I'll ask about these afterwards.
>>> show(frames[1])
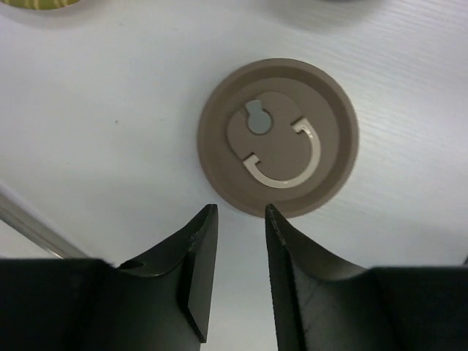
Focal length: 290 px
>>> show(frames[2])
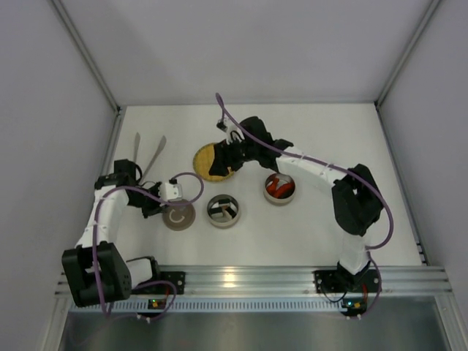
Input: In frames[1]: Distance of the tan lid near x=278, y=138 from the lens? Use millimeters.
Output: 205 mm.
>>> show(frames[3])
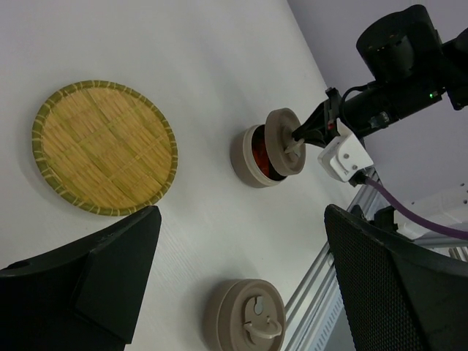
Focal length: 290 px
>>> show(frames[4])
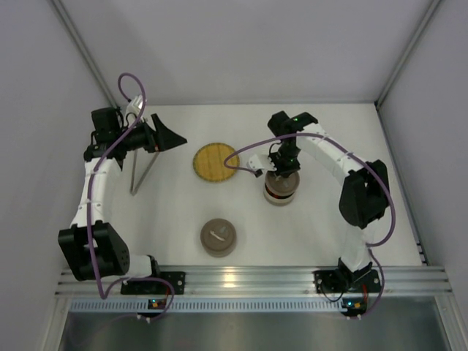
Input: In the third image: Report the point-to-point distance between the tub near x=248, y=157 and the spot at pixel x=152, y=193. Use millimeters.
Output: That's roughly 176 mm.
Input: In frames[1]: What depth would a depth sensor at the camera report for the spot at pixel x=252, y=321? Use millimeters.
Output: Around 264 mm.
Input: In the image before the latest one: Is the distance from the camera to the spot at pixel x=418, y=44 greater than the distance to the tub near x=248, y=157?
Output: no
